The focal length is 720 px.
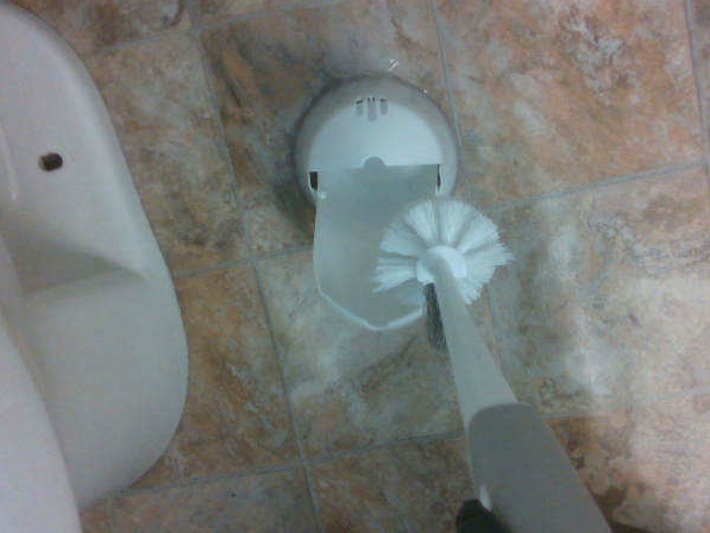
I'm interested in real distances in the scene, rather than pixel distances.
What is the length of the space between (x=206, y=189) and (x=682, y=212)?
38.6cm

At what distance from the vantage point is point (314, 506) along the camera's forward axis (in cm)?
64.9

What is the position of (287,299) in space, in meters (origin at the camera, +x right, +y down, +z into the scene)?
(-0.058, 0.028, 0.615)

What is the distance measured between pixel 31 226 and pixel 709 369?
0.570 m

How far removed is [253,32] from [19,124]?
0.665 ft

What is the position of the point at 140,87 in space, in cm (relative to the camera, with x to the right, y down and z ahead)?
(-17.4, -14.6, 58.7)

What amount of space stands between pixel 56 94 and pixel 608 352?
495 millimetres

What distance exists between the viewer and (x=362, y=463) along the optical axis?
25.19 inches

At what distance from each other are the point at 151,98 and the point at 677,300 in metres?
0.459

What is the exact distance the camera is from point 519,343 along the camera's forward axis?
60.7cm

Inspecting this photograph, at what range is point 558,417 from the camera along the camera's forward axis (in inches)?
24.34

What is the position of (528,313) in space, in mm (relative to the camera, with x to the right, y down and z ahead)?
(144, 39, 602)

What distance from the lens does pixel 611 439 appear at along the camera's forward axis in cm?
62.0

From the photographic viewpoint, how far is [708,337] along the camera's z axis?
60.0cm

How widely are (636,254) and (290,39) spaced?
327mm

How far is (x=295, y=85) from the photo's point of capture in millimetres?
579

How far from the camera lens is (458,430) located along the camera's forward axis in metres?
0.631

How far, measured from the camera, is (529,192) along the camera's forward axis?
582 millimetres
